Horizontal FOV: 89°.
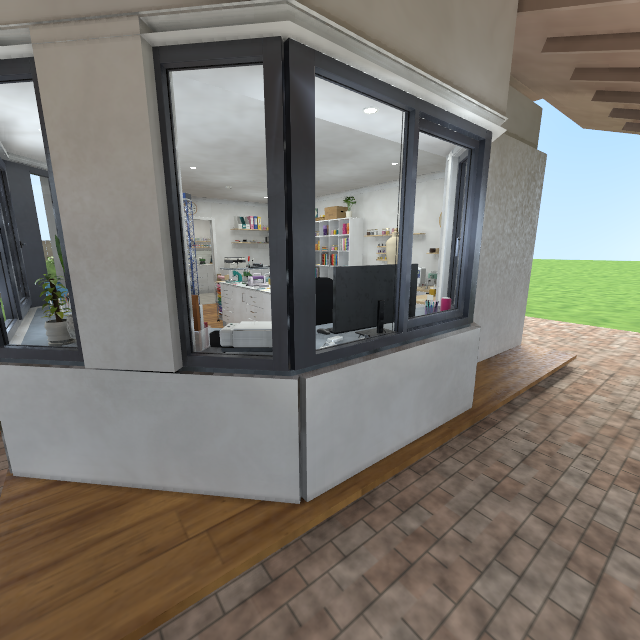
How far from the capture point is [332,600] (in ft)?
4.622

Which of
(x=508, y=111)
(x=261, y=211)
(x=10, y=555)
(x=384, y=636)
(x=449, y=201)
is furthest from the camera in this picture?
(x=261, y=211)

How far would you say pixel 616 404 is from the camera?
3190 millimetres

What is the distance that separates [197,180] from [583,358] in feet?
22.051

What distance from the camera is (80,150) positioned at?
143.1 centimetres

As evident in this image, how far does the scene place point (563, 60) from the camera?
3036 mm

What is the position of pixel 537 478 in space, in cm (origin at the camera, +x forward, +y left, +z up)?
(215.9, -145.7, -106.1)

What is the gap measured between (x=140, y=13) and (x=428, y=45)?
139.3 cm

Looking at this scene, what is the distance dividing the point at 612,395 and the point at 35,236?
6.312 metres

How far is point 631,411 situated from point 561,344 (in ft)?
7.888

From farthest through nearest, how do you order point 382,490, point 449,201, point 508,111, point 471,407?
point 508,111 > point 449,201 > point 471,407 > point 382,490

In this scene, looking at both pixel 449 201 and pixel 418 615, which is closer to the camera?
pixel 418 615

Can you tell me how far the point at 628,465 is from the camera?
2289 millimetres

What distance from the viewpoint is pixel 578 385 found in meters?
3.637

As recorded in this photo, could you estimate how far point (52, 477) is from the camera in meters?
1.931

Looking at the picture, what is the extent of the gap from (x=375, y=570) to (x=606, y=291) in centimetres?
1475.7

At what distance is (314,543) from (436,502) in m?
0.786

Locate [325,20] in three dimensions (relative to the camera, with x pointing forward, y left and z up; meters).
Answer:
(1.328, -0.023, 1.234)

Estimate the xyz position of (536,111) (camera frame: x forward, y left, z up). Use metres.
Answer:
(3.887, -2.610, 2.514)

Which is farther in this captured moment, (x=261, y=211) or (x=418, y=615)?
(x=261, y=211)

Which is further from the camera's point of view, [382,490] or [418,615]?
[382,490]

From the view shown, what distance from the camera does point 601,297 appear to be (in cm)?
1038.9

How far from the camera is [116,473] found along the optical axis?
1.863m
